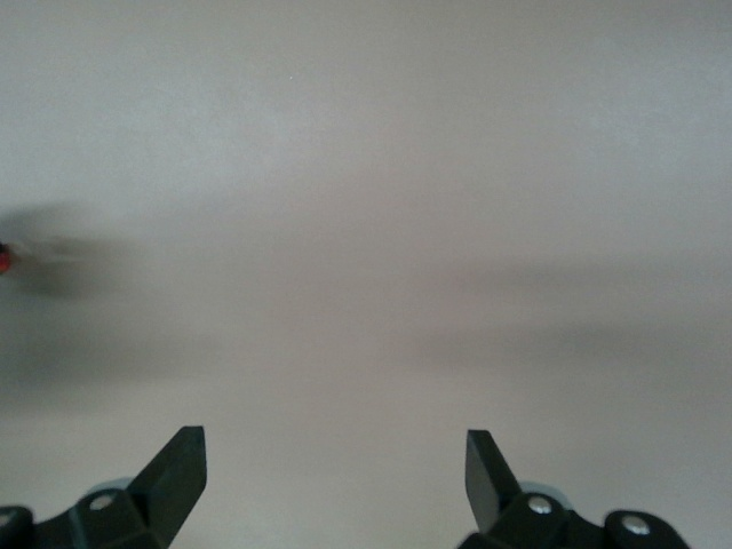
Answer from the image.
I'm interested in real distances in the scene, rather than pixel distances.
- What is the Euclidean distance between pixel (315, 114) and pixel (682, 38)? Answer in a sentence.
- The straight-line distance between pixel (315, 114) and pixel (682, 38) is 37.6 cm.
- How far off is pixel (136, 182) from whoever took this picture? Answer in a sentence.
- From the lens, pixel (136, 182) is about 49.6 cm away.
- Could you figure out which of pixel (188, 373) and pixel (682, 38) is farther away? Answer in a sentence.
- Of pixel (188, 373) and pixel (682, 38), the camera is farther from pixel (188, 373).
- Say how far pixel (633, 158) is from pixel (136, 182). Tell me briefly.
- Straight-line distance, pixel (633, 158) to pixel (136, 182): 54.2 cm.
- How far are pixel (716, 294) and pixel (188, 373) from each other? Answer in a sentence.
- The distance of pixel (716, 294) from pixel (188, 373) is about 62.3 cm.
